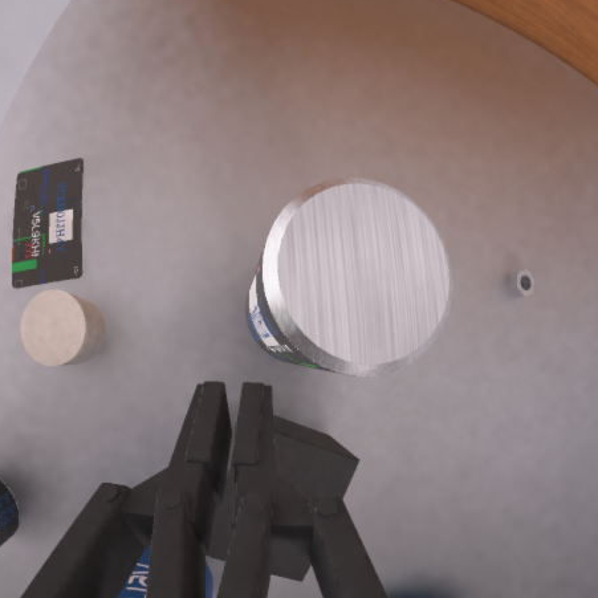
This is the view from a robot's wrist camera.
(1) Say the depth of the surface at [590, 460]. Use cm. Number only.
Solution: 27.1
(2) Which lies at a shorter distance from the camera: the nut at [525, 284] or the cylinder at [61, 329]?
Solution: cylinder
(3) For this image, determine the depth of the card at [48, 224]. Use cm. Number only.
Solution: 21.2
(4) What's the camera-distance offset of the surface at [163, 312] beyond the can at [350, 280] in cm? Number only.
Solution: 10.5
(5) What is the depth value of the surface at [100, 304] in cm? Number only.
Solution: 21.4
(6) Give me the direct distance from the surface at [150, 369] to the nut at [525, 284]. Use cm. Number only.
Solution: 28.0
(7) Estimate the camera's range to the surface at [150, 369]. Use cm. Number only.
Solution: 21.5
